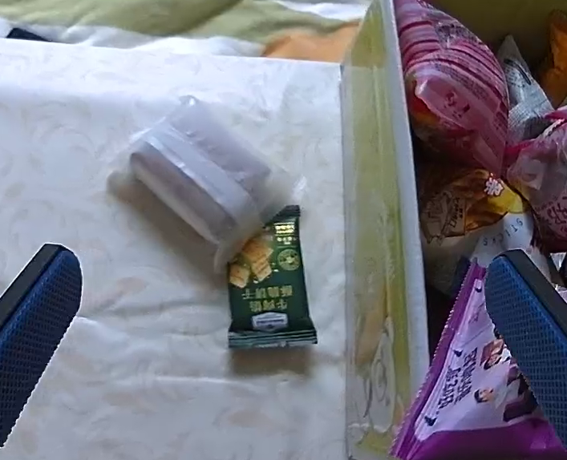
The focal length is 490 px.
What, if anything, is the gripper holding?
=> Nothing; its fingers are open.
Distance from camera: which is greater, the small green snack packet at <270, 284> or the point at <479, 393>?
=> the small green snack packet
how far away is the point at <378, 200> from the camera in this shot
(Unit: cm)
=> ~26.9 centimeters
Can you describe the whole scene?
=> Two packaged items, one in clear wrapping and one in a dark green packet, lie on a whitish surface with a faint leafy pattern. To the right, an open container holds colourful bags, including pink and purple ones. Blue gripper fingers reach in from the left and right sides, and patterned fabric is visible at the top.
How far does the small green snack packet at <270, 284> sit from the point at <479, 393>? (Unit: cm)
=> ~16.6 centimeters
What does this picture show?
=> It shows packaged items lying on a pale patterned surface beside an open box of snack bags, with two blue gripper fingers at the edges.
